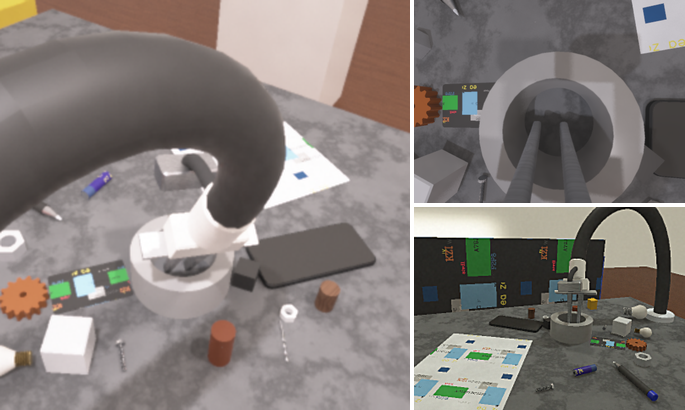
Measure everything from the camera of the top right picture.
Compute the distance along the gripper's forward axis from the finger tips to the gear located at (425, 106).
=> 2.6 centimeters.
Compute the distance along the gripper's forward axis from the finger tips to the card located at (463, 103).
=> 3.5 centimeters.
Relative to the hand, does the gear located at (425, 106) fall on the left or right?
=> Left.
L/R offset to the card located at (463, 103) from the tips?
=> Left 10.6 centimeters.
